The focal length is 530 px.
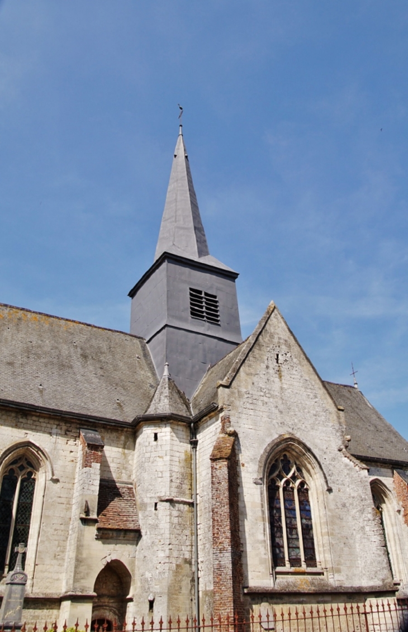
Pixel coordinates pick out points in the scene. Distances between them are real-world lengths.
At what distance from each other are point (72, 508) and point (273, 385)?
21.6ft

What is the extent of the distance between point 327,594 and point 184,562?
12.6 feet

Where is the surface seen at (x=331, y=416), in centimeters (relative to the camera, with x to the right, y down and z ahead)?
(399, 315, 1653)

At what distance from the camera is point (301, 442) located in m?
15.4

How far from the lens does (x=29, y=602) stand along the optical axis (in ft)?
41.0

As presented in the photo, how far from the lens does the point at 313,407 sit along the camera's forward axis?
1636 cm

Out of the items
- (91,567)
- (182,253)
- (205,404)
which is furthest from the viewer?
(182,253)

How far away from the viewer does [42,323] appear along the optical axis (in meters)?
18.6

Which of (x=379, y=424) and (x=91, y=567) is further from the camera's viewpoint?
(x=379, y=424)

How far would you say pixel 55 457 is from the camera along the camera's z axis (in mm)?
14391

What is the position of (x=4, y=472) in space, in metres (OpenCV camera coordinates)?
(-5.20, 4.08, 13.76)

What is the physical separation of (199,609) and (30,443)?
6037mm

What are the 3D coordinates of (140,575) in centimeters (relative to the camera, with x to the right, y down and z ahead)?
(-160, 657, 1332)

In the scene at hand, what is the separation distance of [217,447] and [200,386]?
14.6 ft

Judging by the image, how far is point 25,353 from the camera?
54.8 feet

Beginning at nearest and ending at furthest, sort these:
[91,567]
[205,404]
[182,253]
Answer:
[91,567], [205,404], [182,253]

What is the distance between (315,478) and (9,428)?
8.74 metres

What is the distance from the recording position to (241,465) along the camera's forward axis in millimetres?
14047

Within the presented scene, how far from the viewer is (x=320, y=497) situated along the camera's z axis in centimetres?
1510

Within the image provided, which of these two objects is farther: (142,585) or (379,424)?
(379,424)

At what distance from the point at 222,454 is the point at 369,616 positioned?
6.10 m

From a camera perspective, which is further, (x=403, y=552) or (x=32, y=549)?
(x=403, y=552)

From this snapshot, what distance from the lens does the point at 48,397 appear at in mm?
15281
